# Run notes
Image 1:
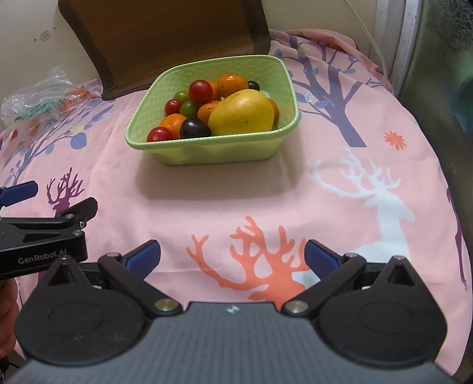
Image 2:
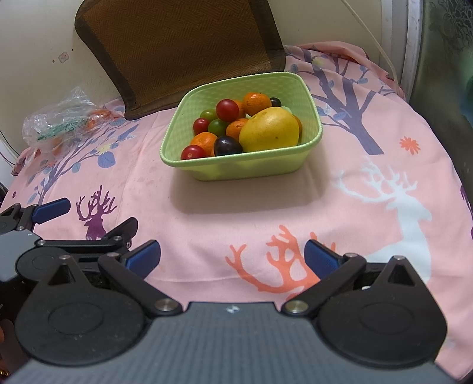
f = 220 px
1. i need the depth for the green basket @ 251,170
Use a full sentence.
The camera is separated from the green basket @ 251,170 by 0.225 m.
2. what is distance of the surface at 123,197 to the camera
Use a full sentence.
The image puts the surface at 123,197 at a depth of 0.279 m.
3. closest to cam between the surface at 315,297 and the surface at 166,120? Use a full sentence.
Of the surface at 315,297 and the surface at 166,120, nearest the camera position is the surface at 315,297.
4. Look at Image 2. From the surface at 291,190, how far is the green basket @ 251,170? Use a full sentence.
The distance from the surface at 291,190 to the green basket @ 251,170 is 0.047 m.
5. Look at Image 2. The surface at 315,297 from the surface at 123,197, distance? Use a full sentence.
A straight line from the surface at 315,297 to the surface at 123,197 would be 0.281 m long.
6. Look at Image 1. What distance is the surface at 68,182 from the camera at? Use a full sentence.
The range from the camera to the surface at 68,182 is 0.260 m.
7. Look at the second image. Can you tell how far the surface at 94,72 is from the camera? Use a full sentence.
From the look of it, the surface at 94,72 is 0.411 m from the camera.
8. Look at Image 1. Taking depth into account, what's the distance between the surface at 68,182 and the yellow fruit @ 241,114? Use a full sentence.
The direct distance between the surface at 68,182 and the yellow fruit @ 241,114 works out to 0.267 m.
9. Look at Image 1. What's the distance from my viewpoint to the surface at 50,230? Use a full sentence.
In camera coordinates, the surface at 50,230 has a depth of 0.101 m.
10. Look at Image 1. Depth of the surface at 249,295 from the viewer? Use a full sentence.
The camera's distance to the surface at 249,295 comes out to 0.155 m.
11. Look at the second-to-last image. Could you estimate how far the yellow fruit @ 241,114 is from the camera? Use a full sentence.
The camera's distance to the yellow fruit @ 241,114 comes out to 0.183 m.
